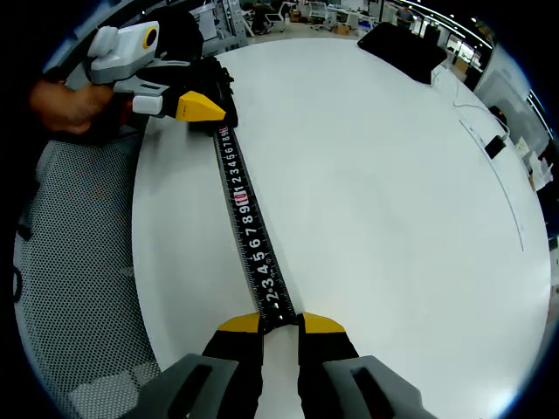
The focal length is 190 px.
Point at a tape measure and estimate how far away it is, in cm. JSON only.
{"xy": [263, 272], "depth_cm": 11.4}
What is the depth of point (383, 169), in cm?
16.1
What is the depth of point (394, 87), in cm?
22.0
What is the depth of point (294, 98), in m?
0.20
